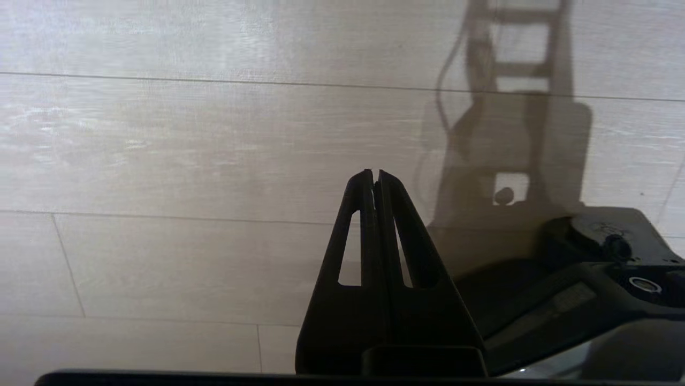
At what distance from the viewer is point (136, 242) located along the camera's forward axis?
0.538m

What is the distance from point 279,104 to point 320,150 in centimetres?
8.2

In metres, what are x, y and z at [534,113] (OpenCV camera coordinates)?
(0.252, -0.109, 0.458)

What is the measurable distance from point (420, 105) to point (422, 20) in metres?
0.101

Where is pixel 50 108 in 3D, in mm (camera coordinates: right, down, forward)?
(-391, -117, 461)

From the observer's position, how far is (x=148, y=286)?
57.1 centimetres

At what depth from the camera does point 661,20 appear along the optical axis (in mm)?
412

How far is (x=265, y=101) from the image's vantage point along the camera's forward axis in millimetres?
454

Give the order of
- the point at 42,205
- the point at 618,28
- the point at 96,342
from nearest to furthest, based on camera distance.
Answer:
the point at 618,28 < the point at 42,205 < the point at 96,342

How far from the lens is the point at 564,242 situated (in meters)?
0.475

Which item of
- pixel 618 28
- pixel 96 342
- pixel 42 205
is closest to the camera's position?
pixel 618 28

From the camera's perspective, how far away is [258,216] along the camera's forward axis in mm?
517

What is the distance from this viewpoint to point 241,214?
0.517 meters

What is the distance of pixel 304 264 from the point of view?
21.61 inches

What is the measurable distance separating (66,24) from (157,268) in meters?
0.353

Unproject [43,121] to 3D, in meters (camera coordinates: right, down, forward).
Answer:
(-0.406, -0.101, 0.468)

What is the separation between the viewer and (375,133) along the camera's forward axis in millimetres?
470

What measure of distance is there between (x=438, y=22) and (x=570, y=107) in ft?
0.684

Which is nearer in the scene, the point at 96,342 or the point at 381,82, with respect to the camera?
the point at 381,82

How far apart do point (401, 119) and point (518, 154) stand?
6.73 inches

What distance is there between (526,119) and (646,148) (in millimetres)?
176

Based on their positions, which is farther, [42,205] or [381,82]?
[42,205]

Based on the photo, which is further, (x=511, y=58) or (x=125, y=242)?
(x=125, y=242)
